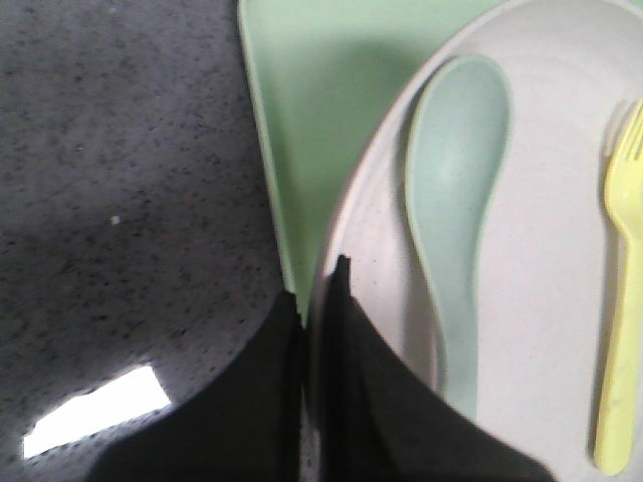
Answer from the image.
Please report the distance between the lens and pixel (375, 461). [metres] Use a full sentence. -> Along the camera's viewing axis, pixel (375, 461) is 0.065 metres out.
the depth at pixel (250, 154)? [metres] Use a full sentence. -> The camera is separated from pixel (250, 154) by 0.246 metres.
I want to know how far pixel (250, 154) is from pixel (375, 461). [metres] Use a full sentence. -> Pixel (375, 461) lies at a distance from pixel (250, 154) of about 0.196 metres.
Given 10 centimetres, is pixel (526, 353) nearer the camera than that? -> No.
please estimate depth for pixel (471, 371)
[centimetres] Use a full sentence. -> The distance between the lens and pixel (471, 371) is 17.9 centimetres.
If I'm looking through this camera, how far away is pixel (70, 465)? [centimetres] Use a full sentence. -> Looking through the camera, pixel (70, 465) is about 19.3 centimetres away.
